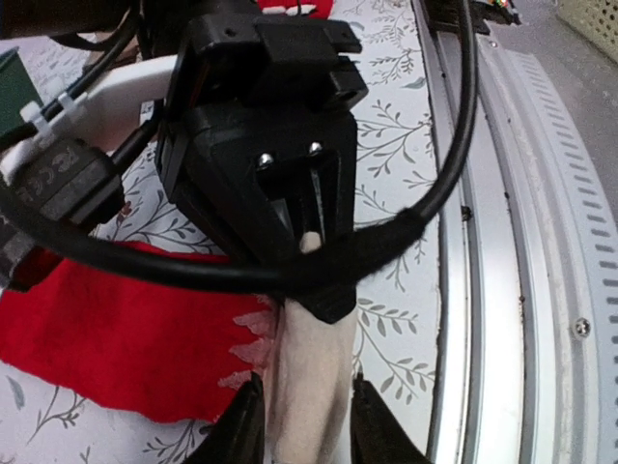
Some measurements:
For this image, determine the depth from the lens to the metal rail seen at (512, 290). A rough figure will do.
Around 5 in
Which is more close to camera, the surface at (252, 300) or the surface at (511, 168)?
The surface at (252, 300)
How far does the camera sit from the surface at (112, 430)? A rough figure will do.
Around 5 in
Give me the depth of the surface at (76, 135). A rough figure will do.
Around 3 in
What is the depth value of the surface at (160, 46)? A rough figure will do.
Around 5 in
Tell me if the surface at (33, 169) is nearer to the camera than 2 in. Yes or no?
No
